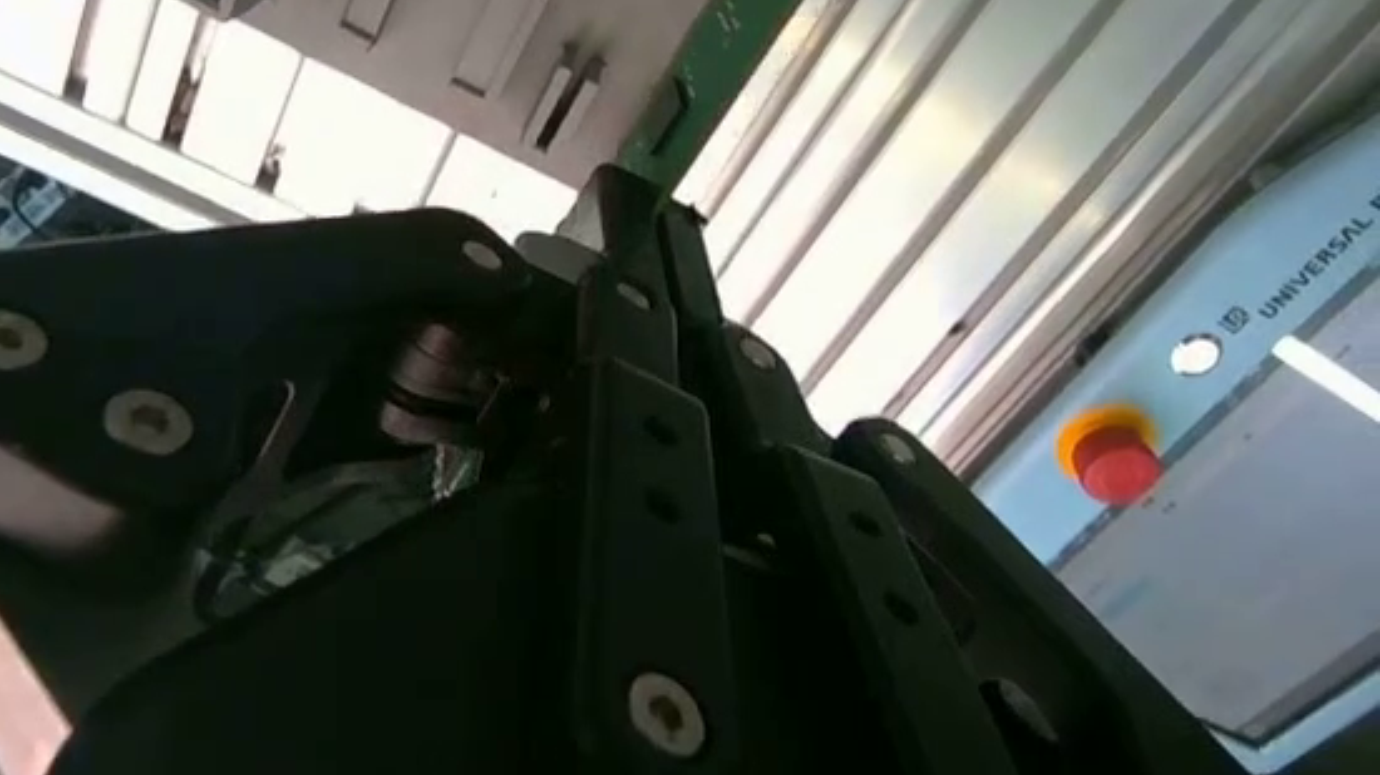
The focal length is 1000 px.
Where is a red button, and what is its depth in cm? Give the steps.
Location: (1115, 462)
Edges: (1089, 433), (1140, 498)
Apparent span = √((1140 − 1089)² + (498 − 433)²) = 83 px
Real span ≈ 3.0 cm
Depth = focal length × real span / apparent span = 1000 × 3.0 / 83 = 36.1 cm
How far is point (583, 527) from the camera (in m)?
0.08
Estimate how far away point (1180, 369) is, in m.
0.37
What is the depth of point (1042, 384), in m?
0.42
